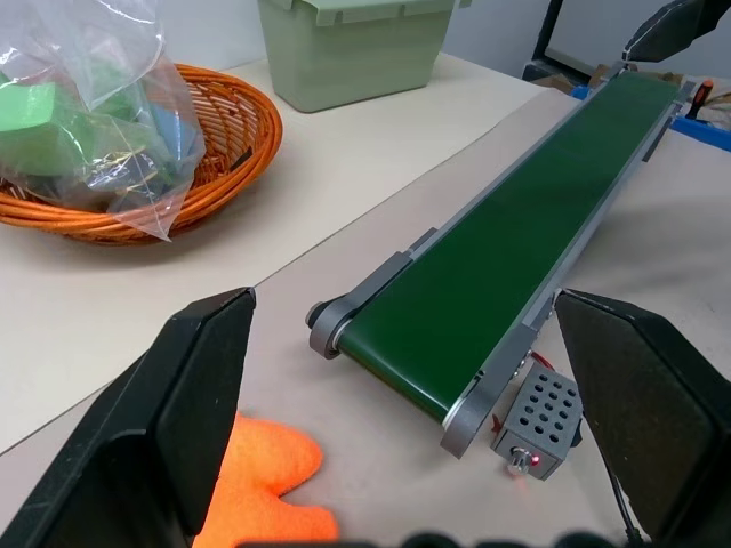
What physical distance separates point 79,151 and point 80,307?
11.8 centimetres

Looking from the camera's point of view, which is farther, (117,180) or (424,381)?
(117,180)

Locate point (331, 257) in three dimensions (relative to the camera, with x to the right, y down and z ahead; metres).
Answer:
(-0.031, -0.017, 0.413)

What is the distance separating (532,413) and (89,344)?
1.015 ft

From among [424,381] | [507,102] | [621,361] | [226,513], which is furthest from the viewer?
[507,102]

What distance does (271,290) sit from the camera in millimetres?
375

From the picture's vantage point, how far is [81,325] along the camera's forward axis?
1.094 feet

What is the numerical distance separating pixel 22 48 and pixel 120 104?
67 mm

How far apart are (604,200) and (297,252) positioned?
0.928ft

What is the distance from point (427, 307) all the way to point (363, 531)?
0.444ft

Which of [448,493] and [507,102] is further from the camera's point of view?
[507,102]

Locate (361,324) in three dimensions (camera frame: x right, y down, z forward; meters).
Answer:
(-0.003, 0.030, 0.278)

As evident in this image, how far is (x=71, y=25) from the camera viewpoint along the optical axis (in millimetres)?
307

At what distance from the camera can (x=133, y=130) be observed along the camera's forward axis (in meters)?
0.348

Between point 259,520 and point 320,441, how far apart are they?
0.068 m

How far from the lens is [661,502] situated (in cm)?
6.8

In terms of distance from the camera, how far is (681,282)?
1.371 feet

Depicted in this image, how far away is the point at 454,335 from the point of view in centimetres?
27.8

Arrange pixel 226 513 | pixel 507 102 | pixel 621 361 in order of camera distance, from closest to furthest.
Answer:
pixel 621 361 < pixel 226 513 < pixel 507 102

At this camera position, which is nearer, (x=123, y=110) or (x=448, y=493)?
(x=448, y=493)

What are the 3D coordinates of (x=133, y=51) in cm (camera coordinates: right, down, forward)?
(-17.8, -17.2, 34.1)

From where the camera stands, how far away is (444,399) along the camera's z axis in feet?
0.809

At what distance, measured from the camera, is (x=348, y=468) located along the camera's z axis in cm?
27.0
